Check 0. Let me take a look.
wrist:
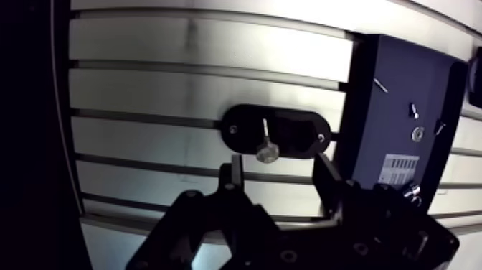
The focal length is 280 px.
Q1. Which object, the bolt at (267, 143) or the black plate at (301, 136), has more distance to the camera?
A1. The black plate.

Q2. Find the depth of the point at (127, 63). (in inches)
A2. ~9.5 inches.

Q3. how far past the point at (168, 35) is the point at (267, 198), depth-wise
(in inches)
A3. ~2.2 inches.

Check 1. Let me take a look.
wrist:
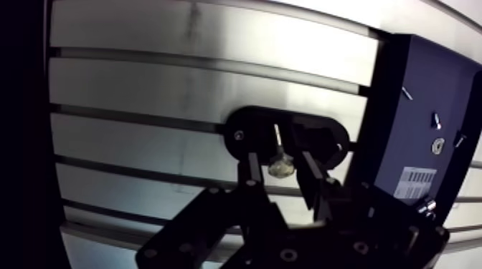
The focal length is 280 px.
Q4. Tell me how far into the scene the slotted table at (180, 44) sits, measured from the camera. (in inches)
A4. ~7.6 inches.

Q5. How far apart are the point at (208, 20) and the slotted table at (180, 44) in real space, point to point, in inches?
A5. ~1.1 inches.

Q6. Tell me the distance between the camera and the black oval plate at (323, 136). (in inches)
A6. ~8.3 inches.

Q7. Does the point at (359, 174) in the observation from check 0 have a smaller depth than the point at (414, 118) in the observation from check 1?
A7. Nope.

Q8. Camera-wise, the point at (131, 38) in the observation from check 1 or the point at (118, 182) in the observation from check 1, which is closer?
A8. The point at (131, 38) in the observation from check 1.

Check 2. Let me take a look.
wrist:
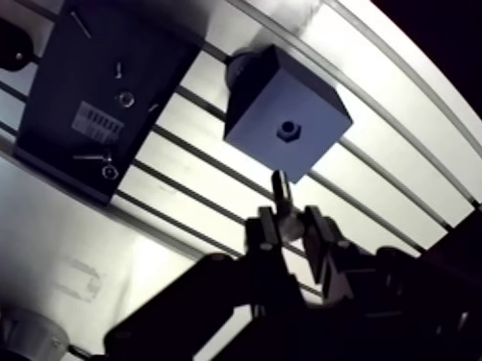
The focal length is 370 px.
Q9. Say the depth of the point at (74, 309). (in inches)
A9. ~21.4 inches.

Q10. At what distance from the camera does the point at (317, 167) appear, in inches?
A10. ~15.3 inches.

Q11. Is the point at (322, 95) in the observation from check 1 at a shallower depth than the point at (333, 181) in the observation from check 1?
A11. Nope.

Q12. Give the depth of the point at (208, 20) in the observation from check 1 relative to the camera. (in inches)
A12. ~7.4 inches.

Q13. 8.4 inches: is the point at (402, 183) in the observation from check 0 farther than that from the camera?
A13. Yep.

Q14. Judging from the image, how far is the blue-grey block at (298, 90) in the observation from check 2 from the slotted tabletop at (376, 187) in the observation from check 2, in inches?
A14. ~7.5 inches.

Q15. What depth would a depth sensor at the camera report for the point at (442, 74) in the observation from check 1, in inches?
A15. ~7.7 inches.

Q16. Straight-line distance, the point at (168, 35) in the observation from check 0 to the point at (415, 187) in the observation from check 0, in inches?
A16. ~12.0 inches.

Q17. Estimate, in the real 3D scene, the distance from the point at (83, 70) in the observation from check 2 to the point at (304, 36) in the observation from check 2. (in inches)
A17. ~8.2 inches.

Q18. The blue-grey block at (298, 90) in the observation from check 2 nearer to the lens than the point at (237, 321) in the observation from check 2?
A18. Yep.

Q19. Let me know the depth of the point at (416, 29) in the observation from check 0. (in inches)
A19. ~8.6 inches.

